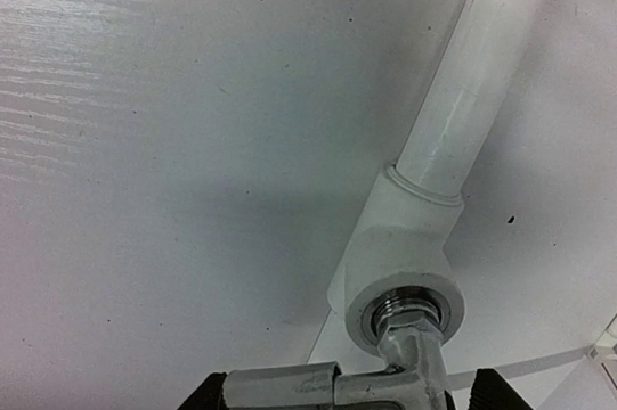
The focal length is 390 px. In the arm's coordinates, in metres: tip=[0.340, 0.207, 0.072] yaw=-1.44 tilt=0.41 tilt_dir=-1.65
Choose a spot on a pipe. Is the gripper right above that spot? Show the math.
Pipe: pixel (488, 43)
Where the gripper would land: (286, 233)
Error right in the image ≈ 0.066 m
Error up in the image ≈ 0.073 m
Image right, in the arm's axes = (cos(yaw), sin(yaw)) = (cos(-1.44), sin(-1.44)) = (0.130, -0.991)
Image up, in the arm's axes = (-sin(yaw), cos(yaw)) = (0.991, 0.130)
Move = error right × image right + error up × image up = 0.066 × (0.130, -0.991) + 0.073 × (0.991, 0.130) = (0.081, -0.056) m
Target = tip + move = (0.340, 0.207) + (0.081, -0.056) = (0.421, 0.151) m
Distance to move = √(0.081² + (-0.056)²) = 0.098 m
Lined up (within 0.02 m)? 0.098 ≥ 0.02, so no
